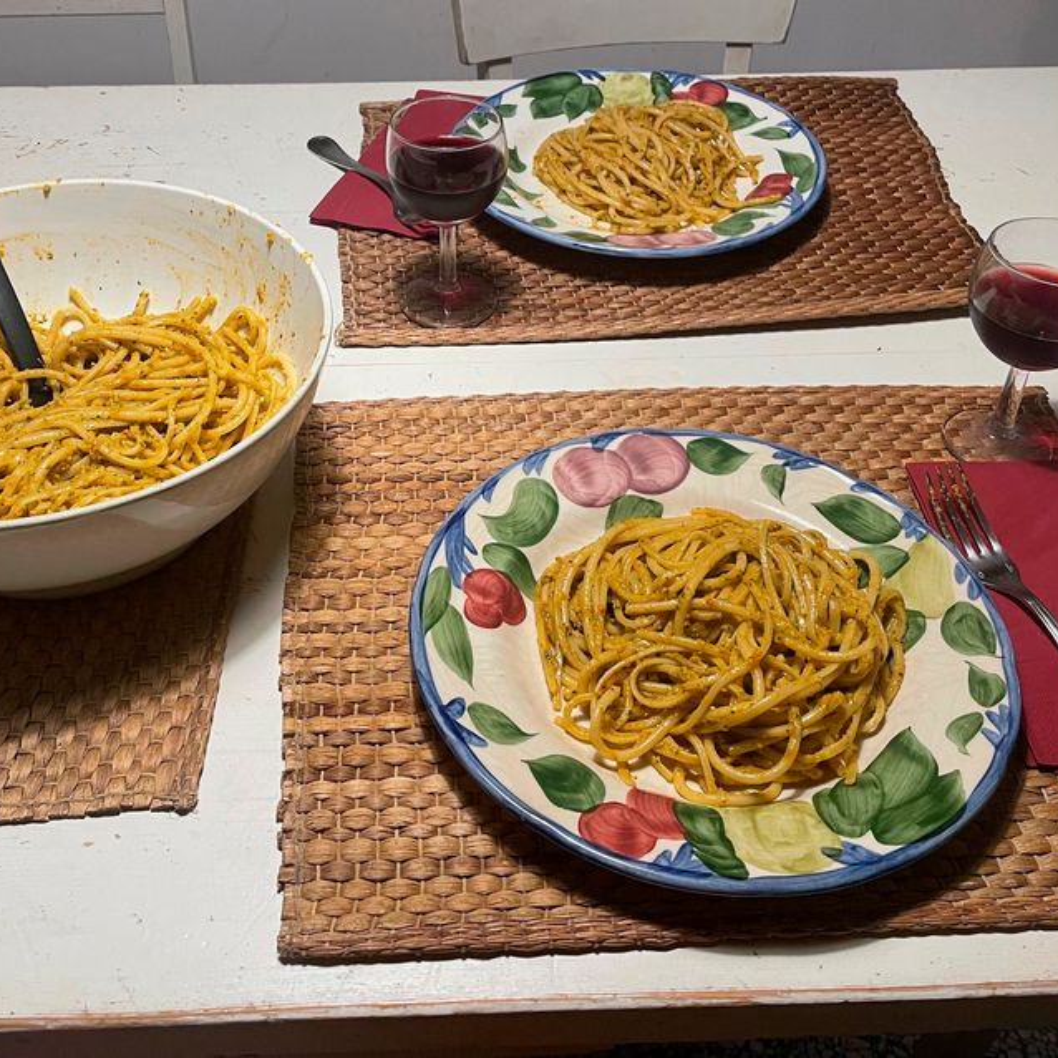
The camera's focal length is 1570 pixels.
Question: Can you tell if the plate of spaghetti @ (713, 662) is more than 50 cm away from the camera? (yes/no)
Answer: yes

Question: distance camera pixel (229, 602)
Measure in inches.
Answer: ~29.2 in

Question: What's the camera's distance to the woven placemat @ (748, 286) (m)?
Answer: ~0.942 m

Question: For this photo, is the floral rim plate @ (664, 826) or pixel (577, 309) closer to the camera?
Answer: the floral rim plate @ (664, 826)

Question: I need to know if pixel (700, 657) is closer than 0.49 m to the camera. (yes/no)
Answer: no

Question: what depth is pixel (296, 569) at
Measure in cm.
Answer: ~75.7 cm

